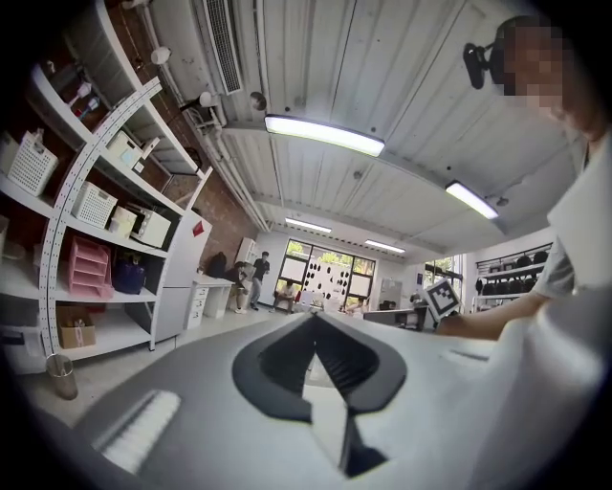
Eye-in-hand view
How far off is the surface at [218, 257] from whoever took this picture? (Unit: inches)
approx. 106.3 in
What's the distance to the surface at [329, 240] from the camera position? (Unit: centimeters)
approx. 522.5 cm
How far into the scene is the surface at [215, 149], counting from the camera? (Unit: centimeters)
approx. 164.0 cm
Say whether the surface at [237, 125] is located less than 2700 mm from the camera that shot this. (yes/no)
yes
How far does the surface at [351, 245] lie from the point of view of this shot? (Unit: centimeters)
approx. 522.1 cm
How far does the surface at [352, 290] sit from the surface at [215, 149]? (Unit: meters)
approx. 5.286 m
